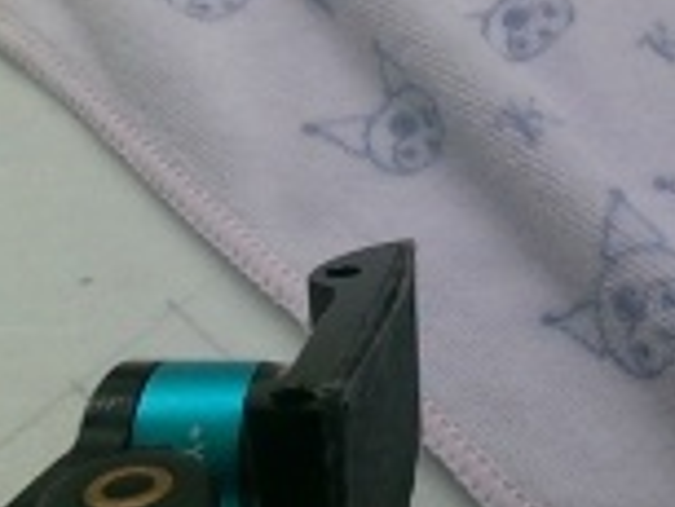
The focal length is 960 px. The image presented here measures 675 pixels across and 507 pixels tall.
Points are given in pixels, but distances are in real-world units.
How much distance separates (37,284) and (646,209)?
0.11 metres

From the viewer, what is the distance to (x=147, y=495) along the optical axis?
7.1 centimetres

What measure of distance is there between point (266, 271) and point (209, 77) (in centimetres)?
5.1

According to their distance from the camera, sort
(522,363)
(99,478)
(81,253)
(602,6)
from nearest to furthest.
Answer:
1. (99,478)
2. (522,363)
3. (81,253)
4. (602,6)

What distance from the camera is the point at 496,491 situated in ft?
0.47

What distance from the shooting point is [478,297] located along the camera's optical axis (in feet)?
0.54

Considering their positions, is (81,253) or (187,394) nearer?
(187,394)

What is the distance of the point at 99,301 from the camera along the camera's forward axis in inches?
6.86

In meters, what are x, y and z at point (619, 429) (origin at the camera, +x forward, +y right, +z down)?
(0.145, 0.044, 0.028)

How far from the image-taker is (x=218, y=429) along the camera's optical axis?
8.1 cm

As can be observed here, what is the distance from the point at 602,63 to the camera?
0.629 feet

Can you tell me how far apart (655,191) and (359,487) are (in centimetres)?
11.4

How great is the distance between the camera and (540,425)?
5.80 inches

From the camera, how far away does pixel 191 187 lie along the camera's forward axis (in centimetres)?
18.7

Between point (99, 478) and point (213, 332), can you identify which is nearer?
point (99, 478)

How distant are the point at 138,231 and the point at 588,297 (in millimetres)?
81

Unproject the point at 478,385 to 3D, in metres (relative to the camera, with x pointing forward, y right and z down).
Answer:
(0.153, 0.023, 0.021)

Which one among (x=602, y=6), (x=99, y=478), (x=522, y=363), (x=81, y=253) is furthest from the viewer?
(x=602, y=6)

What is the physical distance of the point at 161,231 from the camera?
18.2 centimetres

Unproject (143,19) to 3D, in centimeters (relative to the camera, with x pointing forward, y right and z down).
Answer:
(21.6, -4.0, -5.0)

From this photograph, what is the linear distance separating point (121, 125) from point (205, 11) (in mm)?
35

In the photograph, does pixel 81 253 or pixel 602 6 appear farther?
pixel 602 6
